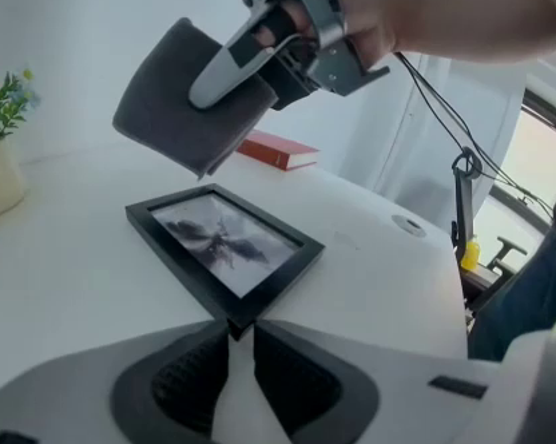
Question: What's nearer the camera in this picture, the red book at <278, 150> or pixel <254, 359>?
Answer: pixel <254, 359>

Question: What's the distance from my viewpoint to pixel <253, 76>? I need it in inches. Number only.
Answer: 6.3

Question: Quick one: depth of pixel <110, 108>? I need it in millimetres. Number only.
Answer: 285

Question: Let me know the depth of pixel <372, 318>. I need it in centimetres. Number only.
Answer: 14.9

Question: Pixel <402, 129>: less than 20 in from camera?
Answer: no

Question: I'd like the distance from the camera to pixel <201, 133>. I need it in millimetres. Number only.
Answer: 169

